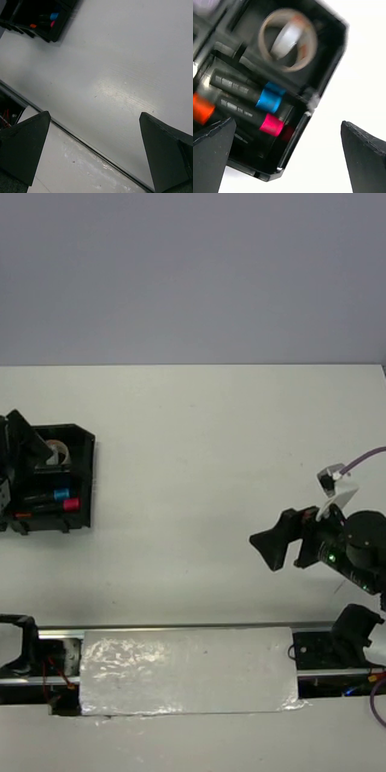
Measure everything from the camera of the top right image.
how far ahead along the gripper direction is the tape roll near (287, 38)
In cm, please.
Around 16.1 centimeters to go.
